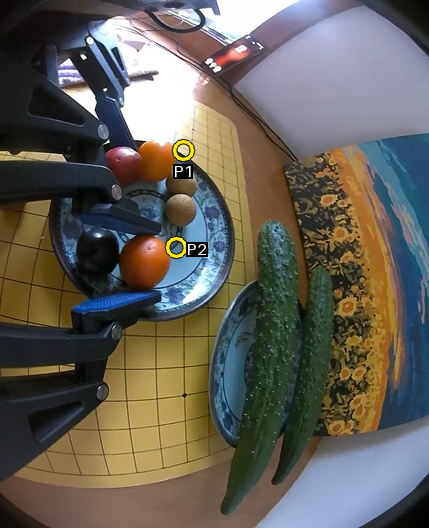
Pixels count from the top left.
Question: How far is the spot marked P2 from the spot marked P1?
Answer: roughly 119mm

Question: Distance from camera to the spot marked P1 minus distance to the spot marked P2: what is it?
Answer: roughly 40mm

